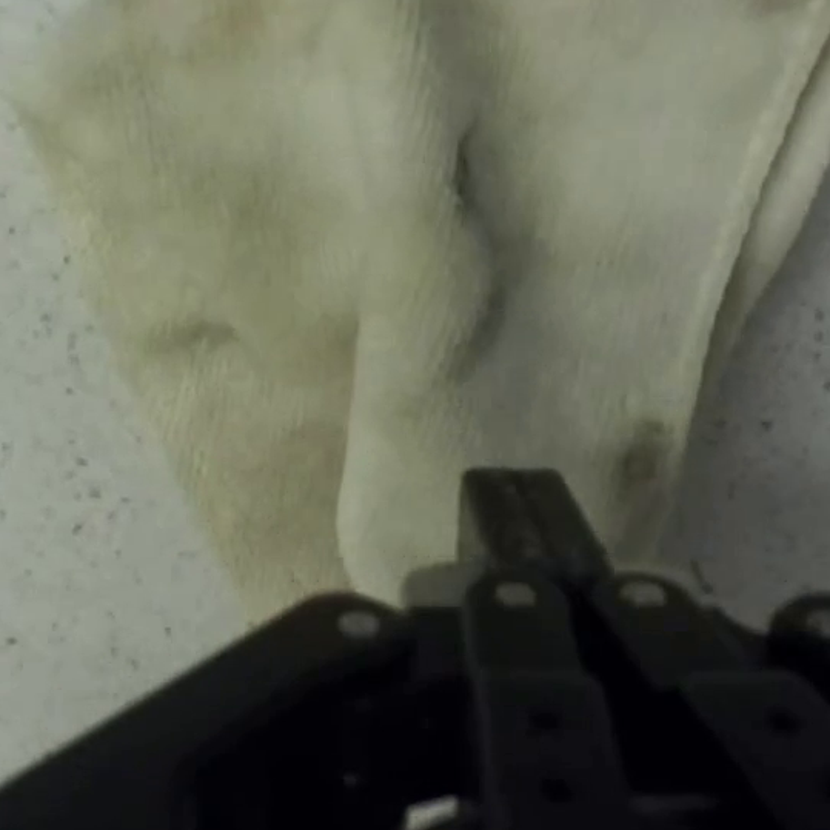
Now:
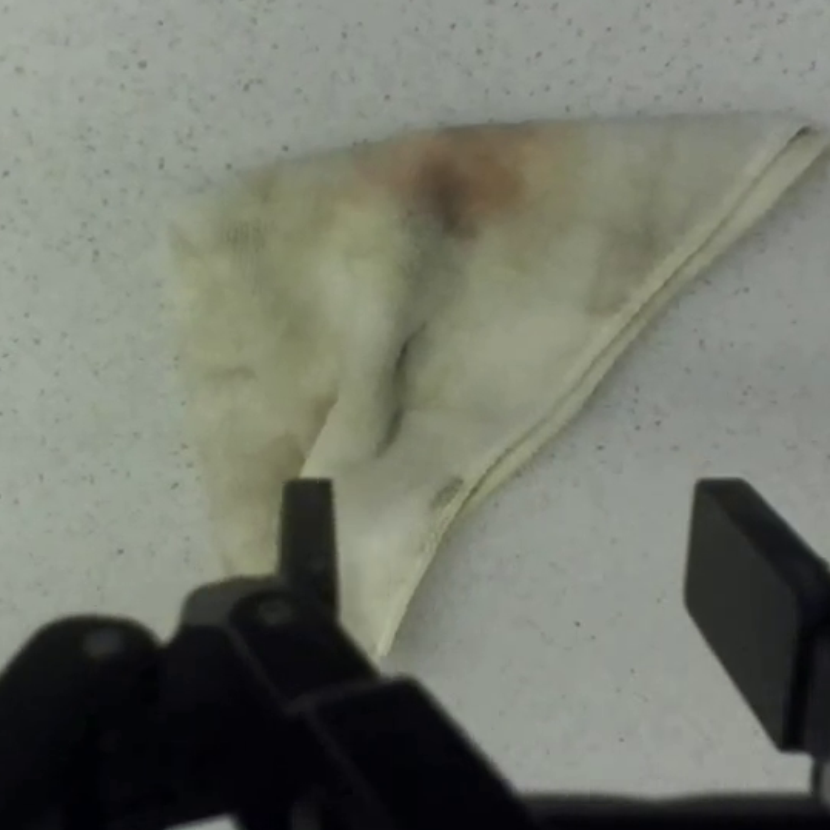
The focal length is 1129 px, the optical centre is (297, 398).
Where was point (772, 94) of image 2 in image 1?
out of view
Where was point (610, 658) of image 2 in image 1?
out of view
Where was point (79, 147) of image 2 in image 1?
out of view
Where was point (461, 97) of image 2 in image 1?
out of view
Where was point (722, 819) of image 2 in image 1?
on the gripper
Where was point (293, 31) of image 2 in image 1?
out of view
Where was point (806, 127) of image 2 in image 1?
out of view
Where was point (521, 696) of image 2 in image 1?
out of view
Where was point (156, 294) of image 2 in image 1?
out of view
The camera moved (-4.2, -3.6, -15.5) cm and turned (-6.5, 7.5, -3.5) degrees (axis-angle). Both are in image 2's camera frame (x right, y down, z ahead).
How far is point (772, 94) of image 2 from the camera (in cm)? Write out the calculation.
In image 1: out of view, so can't triangulate
Estimated depth ≈ 34.7 cm
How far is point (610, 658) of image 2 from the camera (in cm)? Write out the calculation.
In image 1: out of view, so can't triangulate
Estimated depth ≈ 45.5 cm
